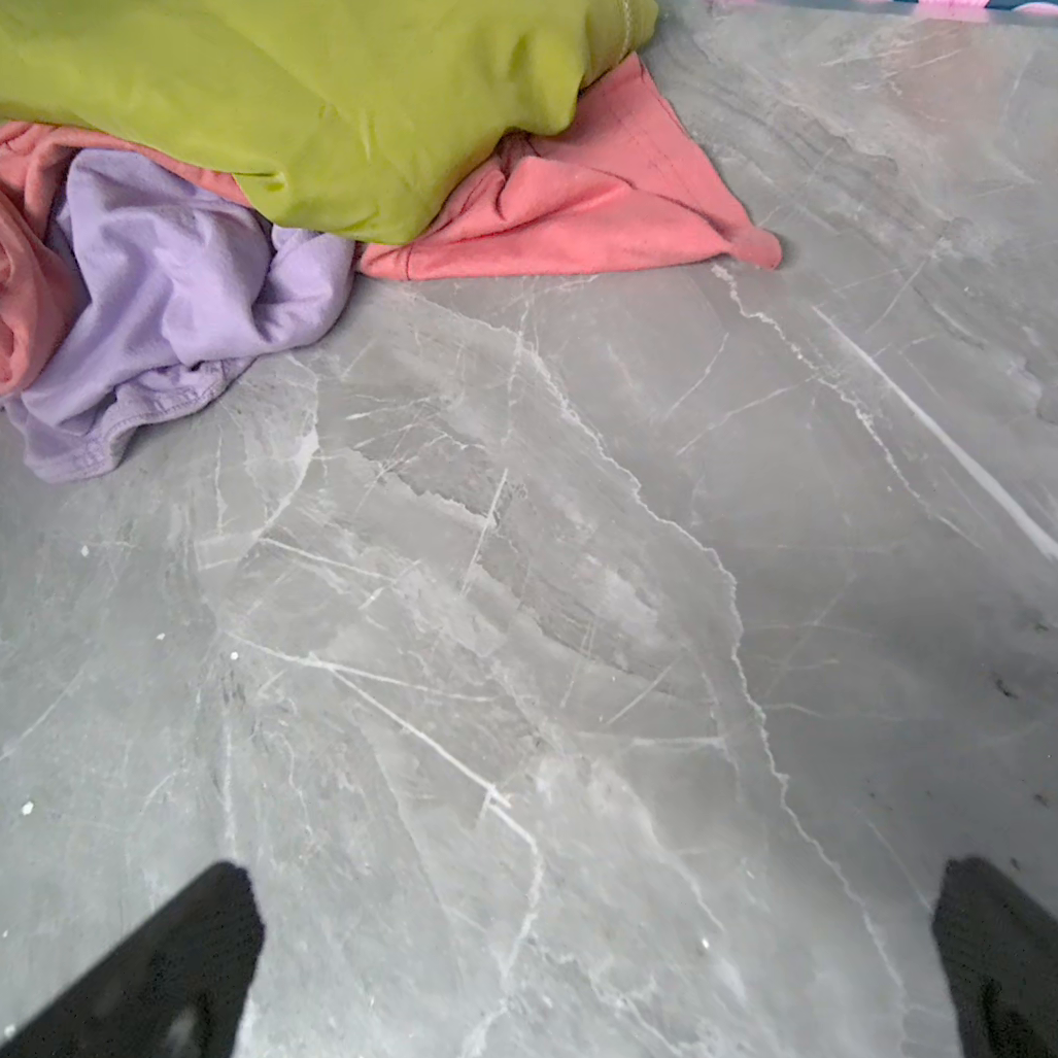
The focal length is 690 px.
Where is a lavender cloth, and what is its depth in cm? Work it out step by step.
Pixel: (214, 289)
Opposite edges: (103, 473), (223, 199)
Size in pixels = √((223 − 103)² + (473 − 199)²) = 299 px
Real size ≈ 13.6 cm
Distance = focal length × real size ÷ size in pixels = 690 × 13.6 ÷ 299 = 31.4 cm
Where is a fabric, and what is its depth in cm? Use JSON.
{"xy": [325, 48], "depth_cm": 28.9}
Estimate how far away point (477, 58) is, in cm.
29.2
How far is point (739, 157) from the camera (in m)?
0.326
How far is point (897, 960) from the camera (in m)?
0.185
